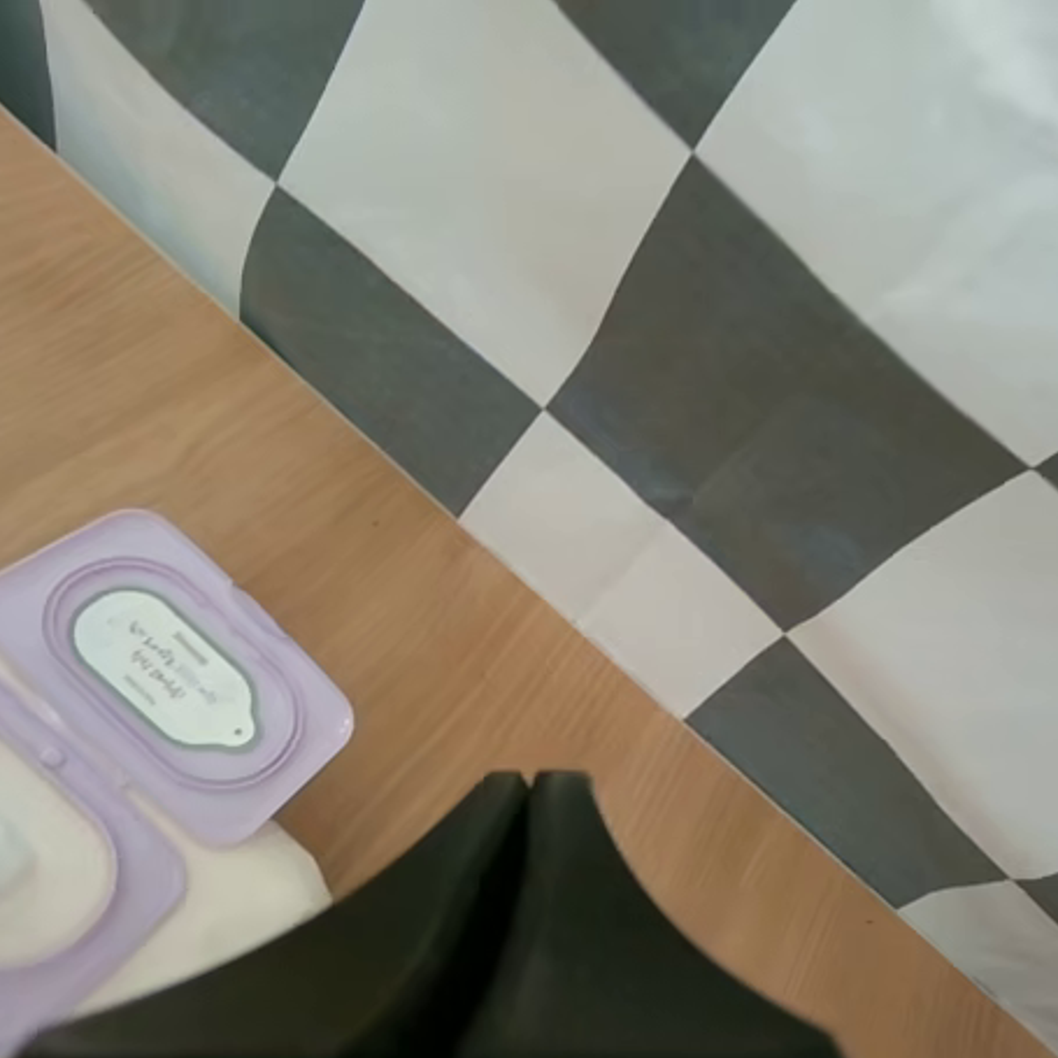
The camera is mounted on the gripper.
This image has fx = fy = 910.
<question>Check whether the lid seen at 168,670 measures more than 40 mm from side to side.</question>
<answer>yep</answer>
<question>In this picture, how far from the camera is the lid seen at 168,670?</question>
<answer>286 mm</answer>
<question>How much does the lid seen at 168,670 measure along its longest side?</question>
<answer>108 mm</answer>
